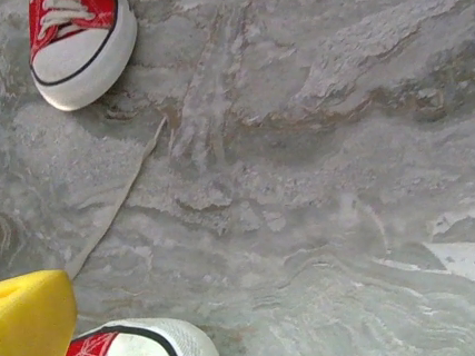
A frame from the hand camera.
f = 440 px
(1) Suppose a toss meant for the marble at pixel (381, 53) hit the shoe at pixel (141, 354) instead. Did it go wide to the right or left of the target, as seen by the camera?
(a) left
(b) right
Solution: (a)
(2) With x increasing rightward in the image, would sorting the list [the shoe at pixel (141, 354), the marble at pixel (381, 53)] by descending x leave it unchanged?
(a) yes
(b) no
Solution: (b)
